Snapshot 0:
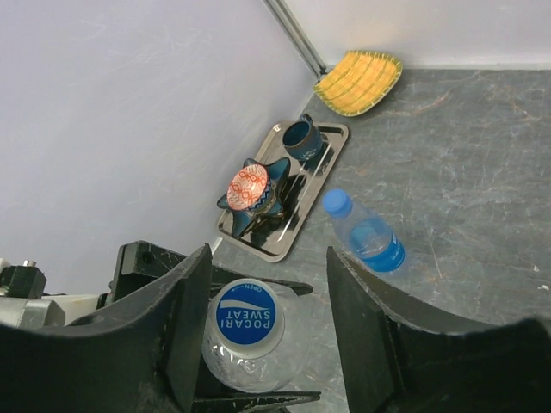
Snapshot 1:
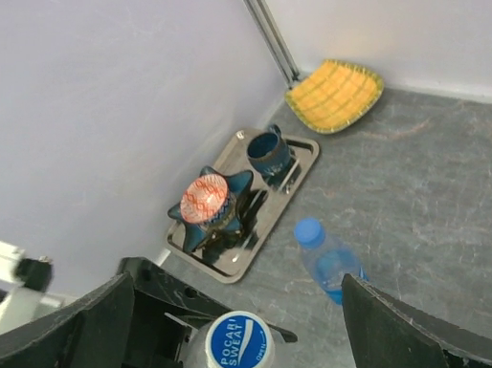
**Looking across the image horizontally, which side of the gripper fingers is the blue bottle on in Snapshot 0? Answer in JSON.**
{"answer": "right"}

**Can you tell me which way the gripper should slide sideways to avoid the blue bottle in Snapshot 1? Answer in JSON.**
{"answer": "left"}

